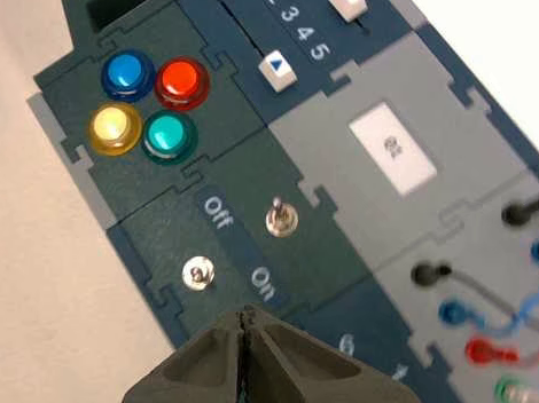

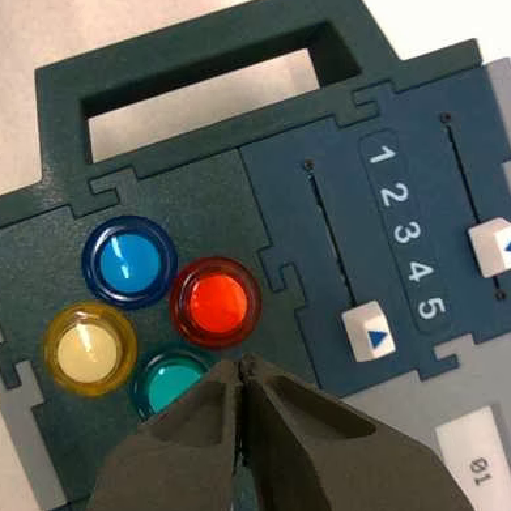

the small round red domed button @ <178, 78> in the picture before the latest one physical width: 32 mm
